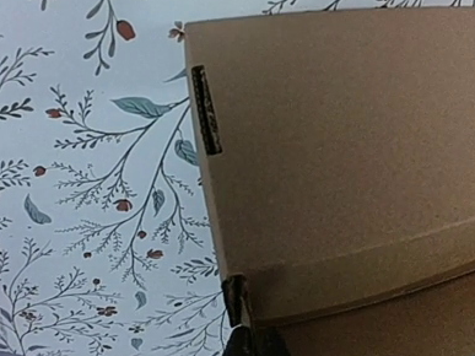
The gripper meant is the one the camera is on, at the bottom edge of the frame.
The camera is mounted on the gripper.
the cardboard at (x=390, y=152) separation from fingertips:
7 cm
